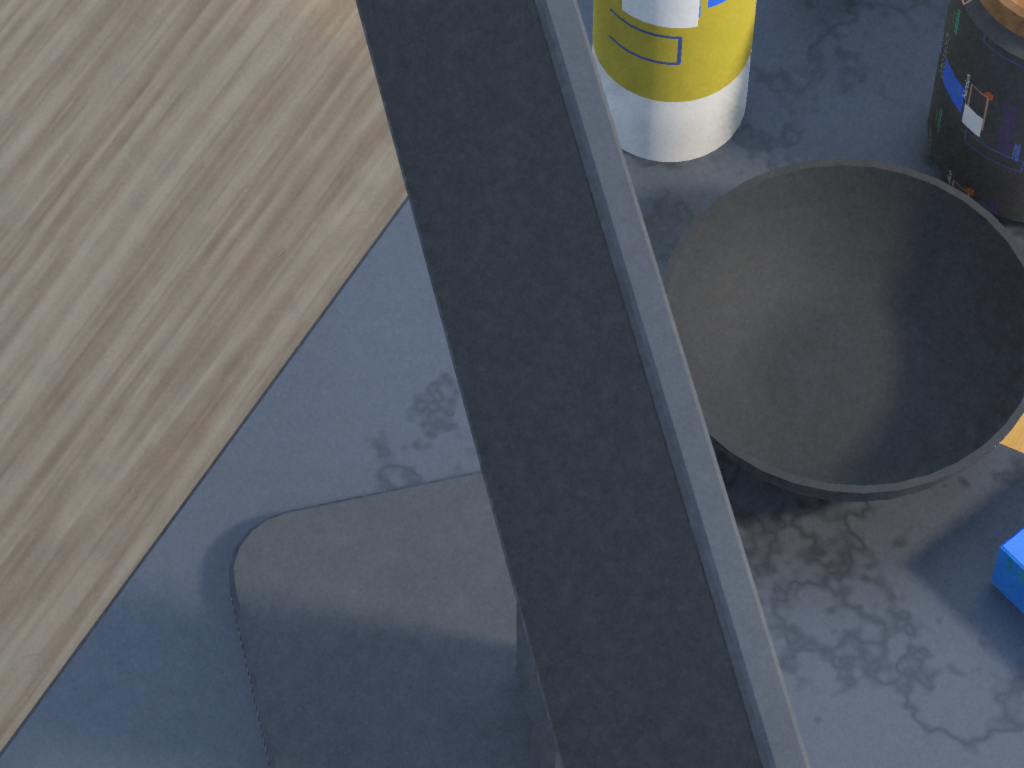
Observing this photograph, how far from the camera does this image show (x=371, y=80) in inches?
88.07

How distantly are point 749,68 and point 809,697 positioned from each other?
0.831 feet

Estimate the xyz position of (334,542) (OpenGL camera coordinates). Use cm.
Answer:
(-6.3, -5.6, -131.5)

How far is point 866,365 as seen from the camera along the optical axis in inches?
53.53

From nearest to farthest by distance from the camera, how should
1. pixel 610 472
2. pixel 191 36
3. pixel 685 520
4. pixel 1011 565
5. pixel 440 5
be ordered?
1. pixel 685 520
2. pixel 610 472
3. pixel 440 5
4. pixel 1011 565
5. pixel 191 36

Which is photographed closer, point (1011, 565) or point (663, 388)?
point (663, 388)

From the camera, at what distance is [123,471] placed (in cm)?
210.0

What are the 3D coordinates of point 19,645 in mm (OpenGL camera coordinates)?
(-272, -144, -2044)

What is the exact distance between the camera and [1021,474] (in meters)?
1.342

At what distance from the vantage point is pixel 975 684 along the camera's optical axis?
1299 mm

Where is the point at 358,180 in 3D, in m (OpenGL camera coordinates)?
(-0.091, 0.121, -2.200)

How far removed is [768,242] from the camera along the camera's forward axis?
1367mm

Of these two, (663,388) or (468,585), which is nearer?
(663,388)

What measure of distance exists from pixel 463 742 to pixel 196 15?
1.059m

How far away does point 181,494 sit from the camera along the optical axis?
82.38 inches

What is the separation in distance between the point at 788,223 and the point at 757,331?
0.042 meters

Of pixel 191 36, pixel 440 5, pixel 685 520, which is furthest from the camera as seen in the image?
pixel 191 36

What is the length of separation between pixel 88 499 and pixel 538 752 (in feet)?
2.820

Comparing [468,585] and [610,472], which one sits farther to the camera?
[468,585]

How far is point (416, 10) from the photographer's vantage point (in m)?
1.096

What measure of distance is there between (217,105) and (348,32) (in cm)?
9.5

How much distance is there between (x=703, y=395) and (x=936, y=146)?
0.144 metres

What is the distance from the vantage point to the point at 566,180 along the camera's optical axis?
86.7 cm
